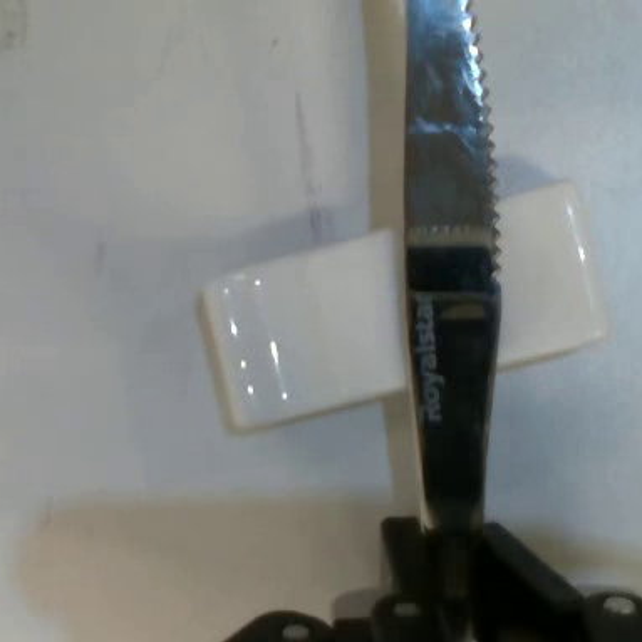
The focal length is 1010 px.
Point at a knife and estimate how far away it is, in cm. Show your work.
Location: (453, 289)
Endpoints: (406, 300), (500, 300)
Apparent size = 500 - 406 = 94 px
True size ≈ 1.6 cm
Distance = focal length * true size / apparent size = 1010 * 1.6 / 94 = 17.2 cm
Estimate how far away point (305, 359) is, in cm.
19.5
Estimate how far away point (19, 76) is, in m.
0.214
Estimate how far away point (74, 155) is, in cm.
21.3
